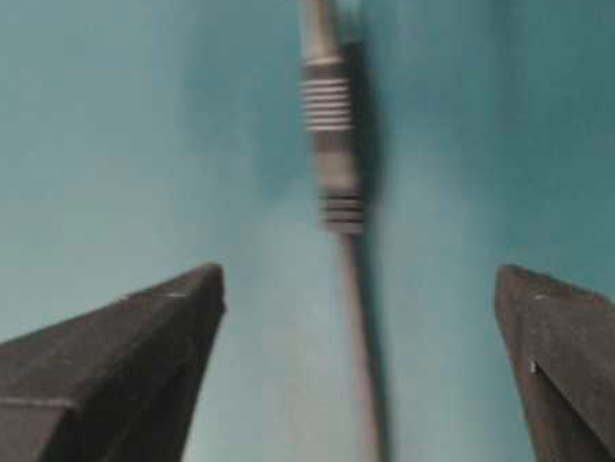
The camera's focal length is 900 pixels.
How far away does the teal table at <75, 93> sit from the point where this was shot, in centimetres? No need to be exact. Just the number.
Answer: 18
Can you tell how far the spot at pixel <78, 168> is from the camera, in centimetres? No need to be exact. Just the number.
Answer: 18
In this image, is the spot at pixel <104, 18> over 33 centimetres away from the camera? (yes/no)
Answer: No.
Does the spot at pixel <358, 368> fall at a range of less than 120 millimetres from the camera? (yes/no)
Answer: No.
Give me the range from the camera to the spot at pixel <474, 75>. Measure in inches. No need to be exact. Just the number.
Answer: 7
